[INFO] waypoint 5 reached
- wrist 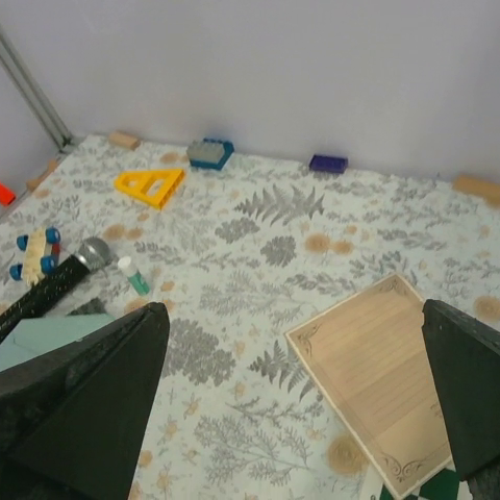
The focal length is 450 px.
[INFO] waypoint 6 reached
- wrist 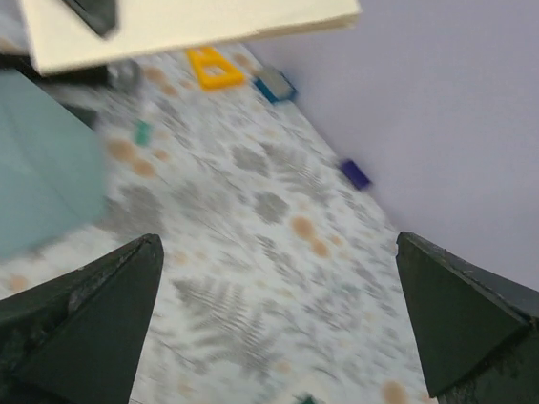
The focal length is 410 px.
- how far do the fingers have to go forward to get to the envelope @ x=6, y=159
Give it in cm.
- 24.3 centimetres
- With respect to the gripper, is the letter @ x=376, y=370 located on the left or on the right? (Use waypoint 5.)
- right
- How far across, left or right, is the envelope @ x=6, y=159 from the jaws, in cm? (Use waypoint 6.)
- 31.0 centimetres left
